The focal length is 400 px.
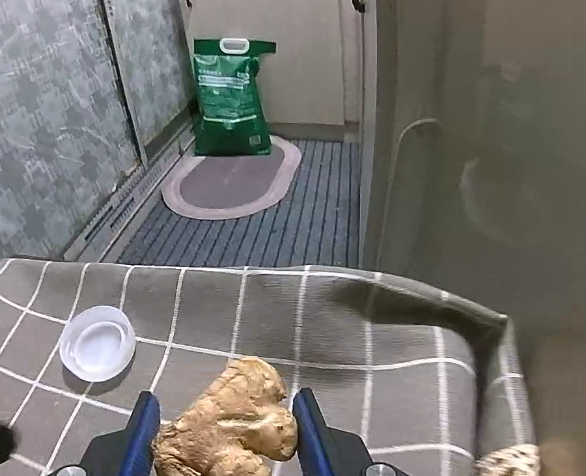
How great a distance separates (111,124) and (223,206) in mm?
383

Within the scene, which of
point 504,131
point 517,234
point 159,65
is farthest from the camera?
point 159,65

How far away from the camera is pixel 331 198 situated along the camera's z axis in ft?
3.727

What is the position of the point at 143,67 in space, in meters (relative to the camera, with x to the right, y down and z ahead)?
(-0.435, -0.545, 1.100)

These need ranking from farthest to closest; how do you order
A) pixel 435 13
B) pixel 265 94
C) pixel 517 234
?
1. pixel 265 94
2. pixel 435 13
3. pixel 517 234

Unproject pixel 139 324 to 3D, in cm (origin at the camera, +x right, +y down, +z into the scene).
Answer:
(-7.9, 4.4, 19.1)

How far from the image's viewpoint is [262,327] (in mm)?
180

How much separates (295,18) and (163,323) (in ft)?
4.129

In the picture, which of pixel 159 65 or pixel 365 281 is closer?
pixel 365 281

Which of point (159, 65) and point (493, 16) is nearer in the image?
point (493, 16)

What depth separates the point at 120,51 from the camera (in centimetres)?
88.9

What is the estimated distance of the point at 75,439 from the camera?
0.463ft

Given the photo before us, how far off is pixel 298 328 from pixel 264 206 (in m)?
0.940

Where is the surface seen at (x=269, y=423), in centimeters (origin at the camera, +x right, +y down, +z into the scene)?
(-0.6, 5.1, 10.2)

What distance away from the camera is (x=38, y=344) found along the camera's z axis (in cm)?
18.2

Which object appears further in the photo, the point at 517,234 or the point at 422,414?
the point at 517,234

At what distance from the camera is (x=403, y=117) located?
1.545 ft

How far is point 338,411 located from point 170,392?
0.076 metres

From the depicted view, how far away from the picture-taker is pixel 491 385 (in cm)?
15.4

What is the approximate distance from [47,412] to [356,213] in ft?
3.202

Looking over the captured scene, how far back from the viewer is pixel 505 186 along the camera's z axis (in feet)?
0.720

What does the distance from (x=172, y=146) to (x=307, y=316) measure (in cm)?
121.0

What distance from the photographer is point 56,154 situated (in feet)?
2.329
